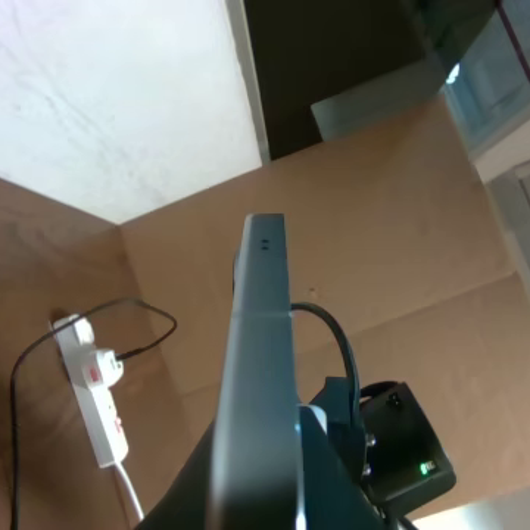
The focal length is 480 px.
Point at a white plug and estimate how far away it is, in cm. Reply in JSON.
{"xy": [94, 367], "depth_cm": 62.6}
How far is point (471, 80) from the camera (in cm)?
312.1
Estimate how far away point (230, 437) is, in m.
0.067
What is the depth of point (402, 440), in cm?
27.1
